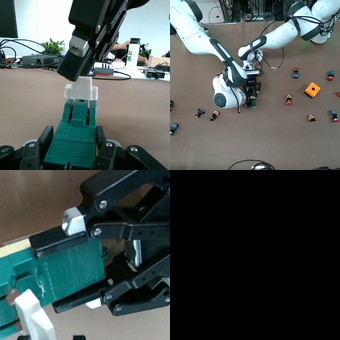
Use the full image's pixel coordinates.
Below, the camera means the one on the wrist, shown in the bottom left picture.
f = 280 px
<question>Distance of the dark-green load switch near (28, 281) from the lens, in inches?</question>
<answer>7.4 in</answer>
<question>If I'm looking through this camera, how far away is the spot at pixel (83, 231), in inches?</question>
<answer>7.4 in</answer>
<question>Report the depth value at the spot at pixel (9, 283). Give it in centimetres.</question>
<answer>16.7 cm</answer>
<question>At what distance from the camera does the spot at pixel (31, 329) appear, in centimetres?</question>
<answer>14.7 cm</answer>
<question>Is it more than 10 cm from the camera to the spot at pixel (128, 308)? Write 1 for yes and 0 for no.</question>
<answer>1</answer>
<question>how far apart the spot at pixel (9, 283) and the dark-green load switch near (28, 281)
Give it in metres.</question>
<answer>0.022 m</answer>
